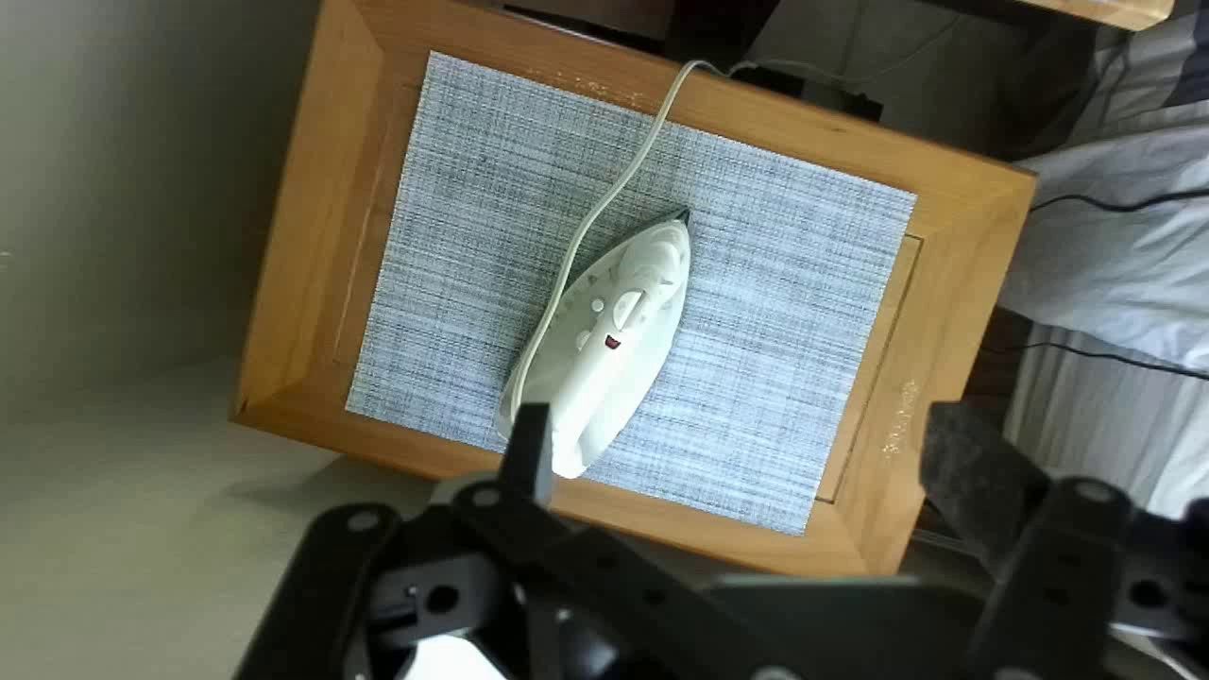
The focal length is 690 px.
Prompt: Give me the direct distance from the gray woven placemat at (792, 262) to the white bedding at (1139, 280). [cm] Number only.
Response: 42.4

